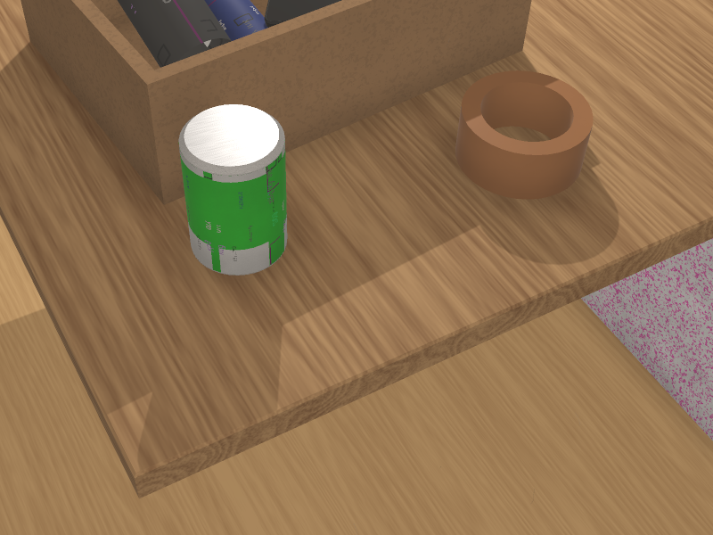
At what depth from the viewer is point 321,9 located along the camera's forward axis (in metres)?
0.827

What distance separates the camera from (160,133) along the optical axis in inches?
31.30

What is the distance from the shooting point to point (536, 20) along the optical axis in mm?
1036

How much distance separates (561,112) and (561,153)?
68 millimetres

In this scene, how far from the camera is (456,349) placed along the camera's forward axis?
784mm

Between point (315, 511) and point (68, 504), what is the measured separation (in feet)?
1.045

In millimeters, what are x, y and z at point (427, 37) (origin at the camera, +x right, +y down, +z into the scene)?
(61, -197, 907)

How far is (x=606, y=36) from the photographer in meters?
1.021

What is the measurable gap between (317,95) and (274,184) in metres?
0.153

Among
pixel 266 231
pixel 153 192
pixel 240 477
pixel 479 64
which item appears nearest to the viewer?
pixel 266 231

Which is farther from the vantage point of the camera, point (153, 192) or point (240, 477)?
point (240, 477)

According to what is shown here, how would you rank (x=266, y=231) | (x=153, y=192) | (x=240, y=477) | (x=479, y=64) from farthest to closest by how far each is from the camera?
1. (x=240, y=477)
2. (x=479, y=64)
3. (x=153, y=192)
4. (x=266, y=231)

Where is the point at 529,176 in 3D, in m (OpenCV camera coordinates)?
(0.138, -0.073, 0.845)

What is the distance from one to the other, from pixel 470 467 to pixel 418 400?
0.413 ft

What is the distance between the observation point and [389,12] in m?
0.859

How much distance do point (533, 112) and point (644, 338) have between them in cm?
70.5

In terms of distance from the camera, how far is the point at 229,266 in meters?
0.785

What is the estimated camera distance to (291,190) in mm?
862

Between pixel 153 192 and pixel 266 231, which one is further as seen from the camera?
pixel 153 192

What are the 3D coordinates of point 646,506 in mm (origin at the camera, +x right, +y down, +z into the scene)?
(381, 313, 1394)

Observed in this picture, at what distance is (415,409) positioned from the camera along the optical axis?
1.485 m

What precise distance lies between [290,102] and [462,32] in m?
0.178
